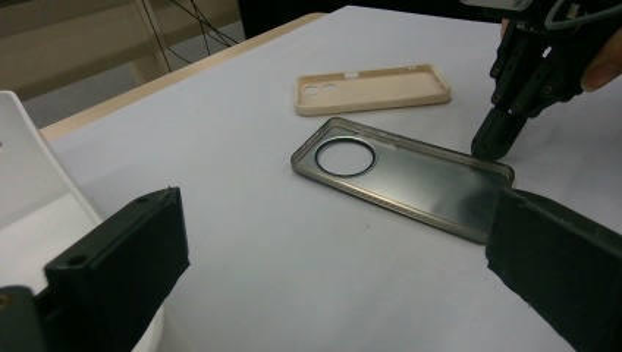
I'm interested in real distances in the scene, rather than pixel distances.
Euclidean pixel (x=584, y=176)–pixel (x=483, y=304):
15 centimetres.
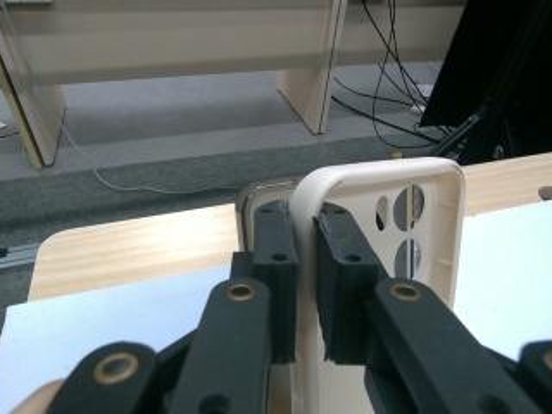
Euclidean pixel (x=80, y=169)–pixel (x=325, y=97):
109 centimetres.
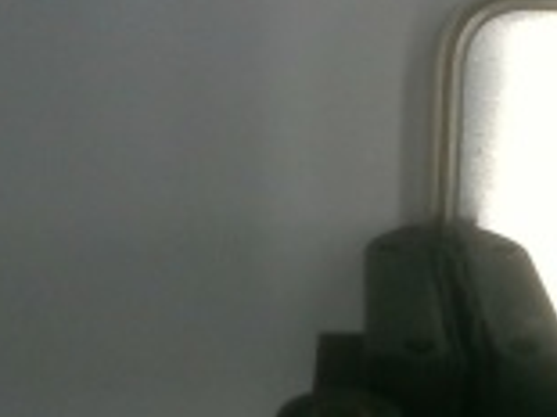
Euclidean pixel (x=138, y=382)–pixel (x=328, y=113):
5 centimetres.
